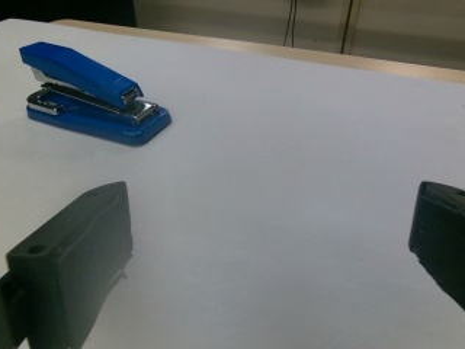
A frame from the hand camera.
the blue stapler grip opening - 2.3 in
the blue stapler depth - 10.4 in
